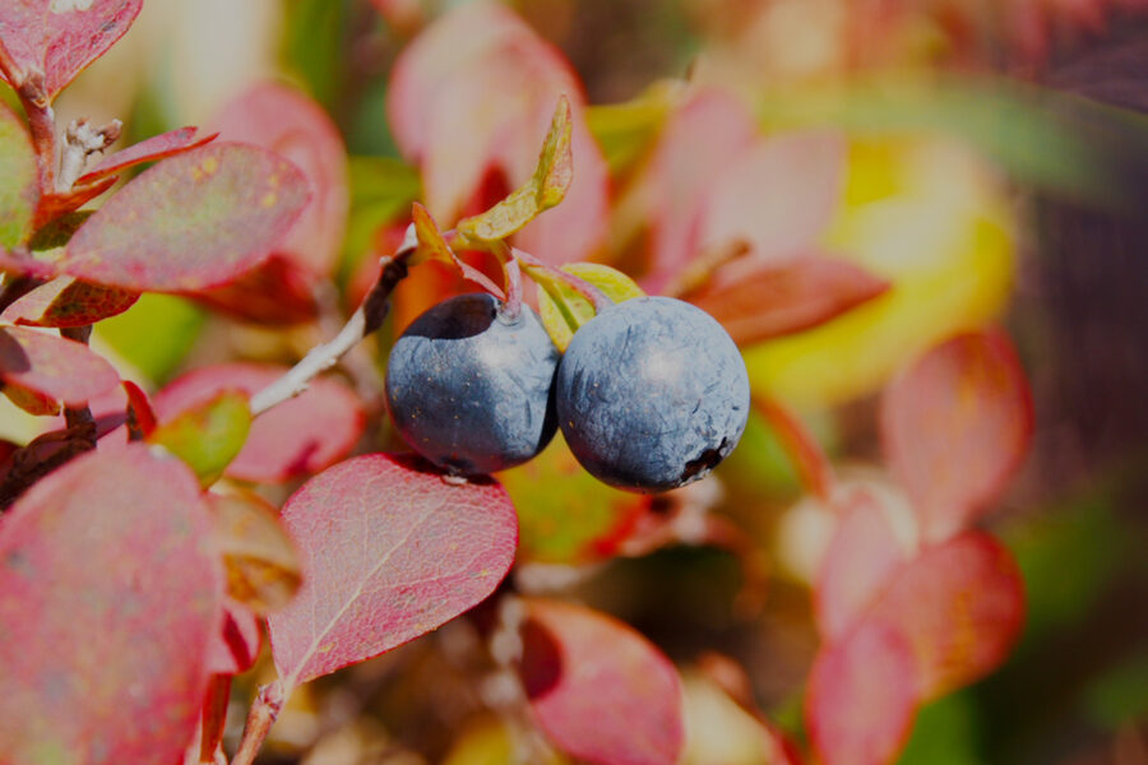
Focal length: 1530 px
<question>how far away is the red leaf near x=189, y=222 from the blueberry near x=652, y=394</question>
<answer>2.2 cm</answer>
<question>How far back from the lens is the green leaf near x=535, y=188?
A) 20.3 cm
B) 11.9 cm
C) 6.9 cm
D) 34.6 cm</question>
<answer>C</answer>
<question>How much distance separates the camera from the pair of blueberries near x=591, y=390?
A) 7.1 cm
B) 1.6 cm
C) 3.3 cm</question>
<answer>A</answer>
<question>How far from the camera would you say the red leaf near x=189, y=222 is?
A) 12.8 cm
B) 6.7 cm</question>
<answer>B</answer>
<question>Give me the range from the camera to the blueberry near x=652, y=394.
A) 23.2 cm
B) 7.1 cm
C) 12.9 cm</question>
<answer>B</answer>
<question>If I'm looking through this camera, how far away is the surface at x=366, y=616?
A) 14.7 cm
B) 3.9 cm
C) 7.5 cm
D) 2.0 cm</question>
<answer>C</answer>
